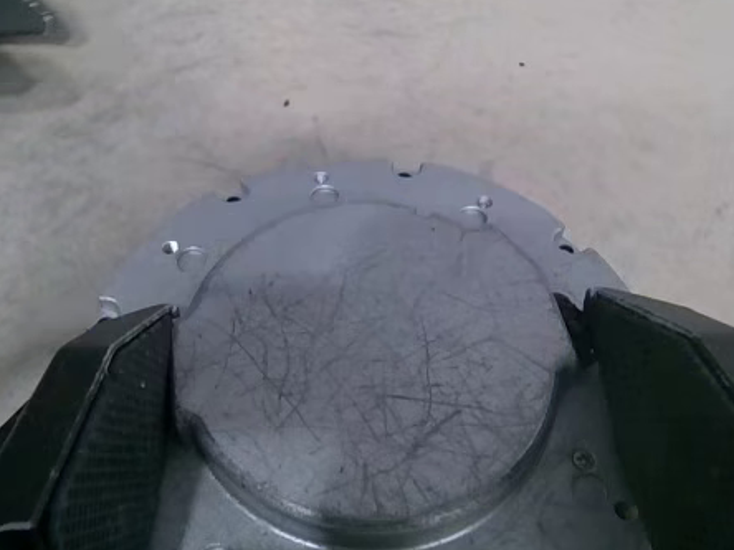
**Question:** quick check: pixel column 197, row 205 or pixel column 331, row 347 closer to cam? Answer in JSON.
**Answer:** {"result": "pixel column 331, row 347"}

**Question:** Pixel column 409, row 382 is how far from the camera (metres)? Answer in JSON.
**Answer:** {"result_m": 0.091}

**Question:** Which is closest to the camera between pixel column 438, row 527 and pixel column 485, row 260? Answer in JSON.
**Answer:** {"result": "pixel column 438, row 527"}

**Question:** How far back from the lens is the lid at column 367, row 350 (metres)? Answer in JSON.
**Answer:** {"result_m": 0.095}

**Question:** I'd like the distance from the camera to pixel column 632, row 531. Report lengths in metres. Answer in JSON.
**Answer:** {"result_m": 0.086}

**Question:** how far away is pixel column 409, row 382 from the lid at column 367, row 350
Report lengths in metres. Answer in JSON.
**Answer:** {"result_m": 0.008}

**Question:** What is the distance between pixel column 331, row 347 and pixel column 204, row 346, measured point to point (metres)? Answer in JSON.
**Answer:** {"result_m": 0.019}

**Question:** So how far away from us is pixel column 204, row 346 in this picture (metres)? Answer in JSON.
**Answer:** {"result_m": 0.095}

